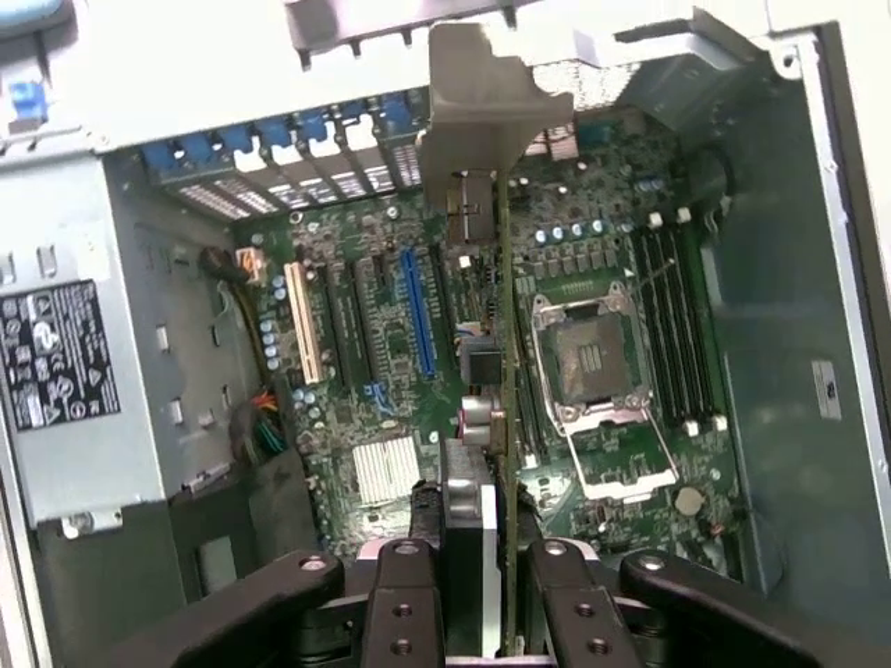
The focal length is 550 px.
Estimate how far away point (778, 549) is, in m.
0.358
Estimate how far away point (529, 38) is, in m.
0.243
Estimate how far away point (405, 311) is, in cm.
39.6
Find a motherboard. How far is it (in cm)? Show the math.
Location: (376, 309)
Opposite edges: (294, 440), (712, 326)
Apparent size = sqrt((712 - 294)^2 + (440 - 326)^2) = 433 px
Actual size: about 31.0 cm
Depth = focal length * actual size / apparent size = 550 * 31.0 / 433 = 39.4 cm
